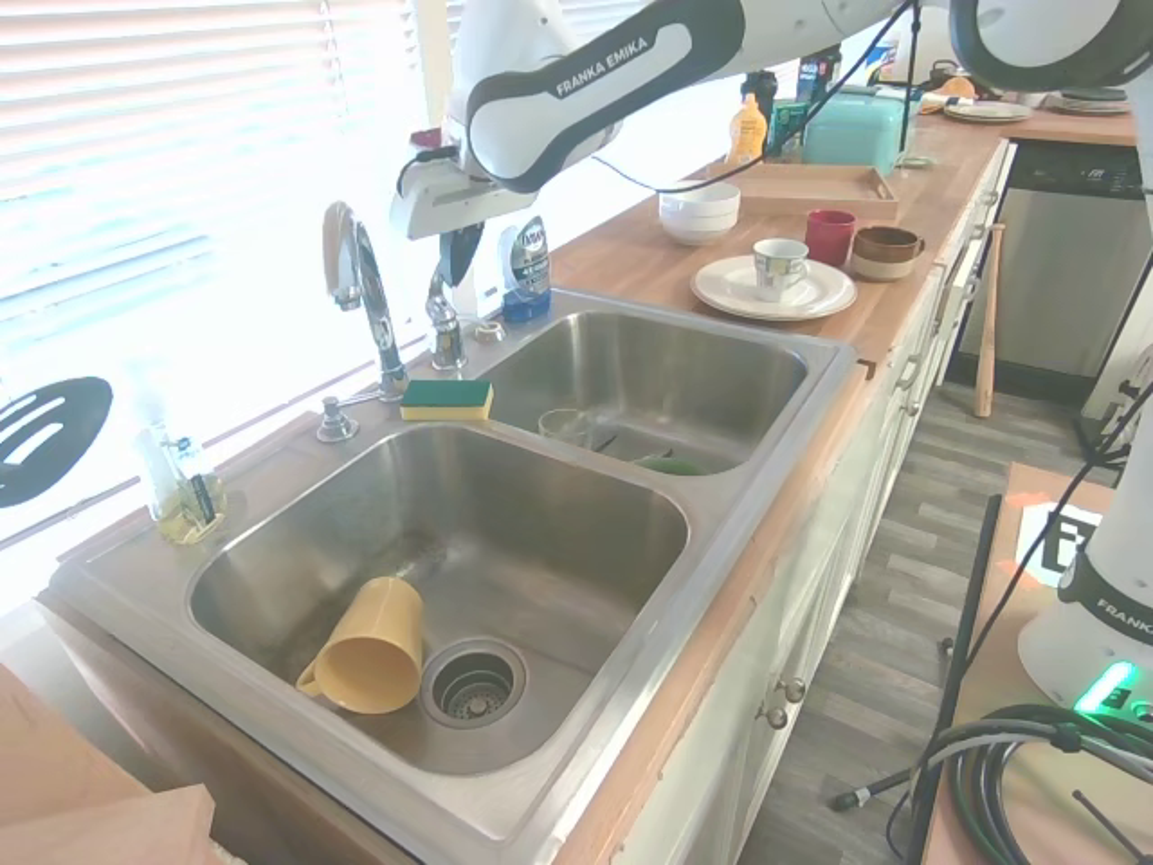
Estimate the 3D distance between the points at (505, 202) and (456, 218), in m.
0.07
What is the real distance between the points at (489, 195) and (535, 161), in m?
0.21
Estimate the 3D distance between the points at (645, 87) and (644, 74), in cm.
0.9
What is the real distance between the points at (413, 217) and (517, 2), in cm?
22.6
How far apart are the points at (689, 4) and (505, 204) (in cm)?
36.9
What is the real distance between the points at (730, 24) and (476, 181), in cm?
33.5
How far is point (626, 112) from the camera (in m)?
0.56
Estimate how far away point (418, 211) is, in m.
0.74
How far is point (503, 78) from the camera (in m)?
0.59
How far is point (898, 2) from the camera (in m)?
0.51
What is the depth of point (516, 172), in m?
0.62
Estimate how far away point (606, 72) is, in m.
0.55
